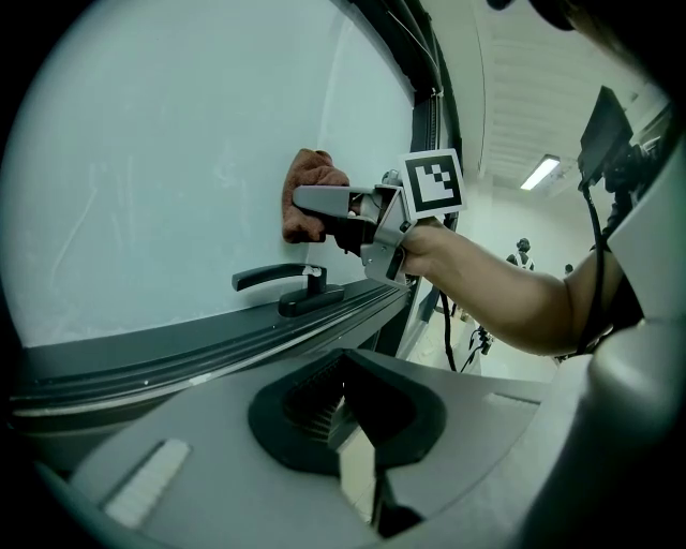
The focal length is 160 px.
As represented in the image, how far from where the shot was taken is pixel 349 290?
0.334 metres

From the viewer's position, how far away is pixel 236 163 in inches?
5.58

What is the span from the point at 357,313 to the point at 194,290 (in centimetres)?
23.9

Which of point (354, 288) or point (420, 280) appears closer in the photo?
point (354, 288)

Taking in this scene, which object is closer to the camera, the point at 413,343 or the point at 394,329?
the point at 394,329

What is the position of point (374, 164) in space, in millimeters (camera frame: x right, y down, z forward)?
(73, -255, 335)

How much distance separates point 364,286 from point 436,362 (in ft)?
5.738

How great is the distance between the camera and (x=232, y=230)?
0.161m

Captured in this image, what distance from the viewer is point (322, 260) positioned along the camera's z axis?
28.7cm

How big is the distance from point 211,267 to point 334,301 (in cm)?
17.8

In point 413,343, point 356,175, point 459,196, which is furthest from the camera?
point 413,343

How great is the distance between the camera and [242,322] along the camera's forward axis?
0.169m

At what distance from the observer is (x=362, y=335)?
1.084 feet

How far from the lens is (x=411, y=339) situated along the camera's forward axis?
5.359 ft

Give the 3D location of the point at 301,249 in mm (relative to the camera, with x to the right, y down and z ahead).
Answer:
(-65, -37, 246)

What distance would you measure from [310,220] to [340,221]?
0.141 feet

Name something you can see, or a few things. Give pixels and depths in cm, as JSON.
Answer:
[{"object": "black lever handle", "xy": [266, 275], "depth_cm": 16.4}]

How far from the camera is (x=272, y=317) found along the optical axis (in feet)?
0.629
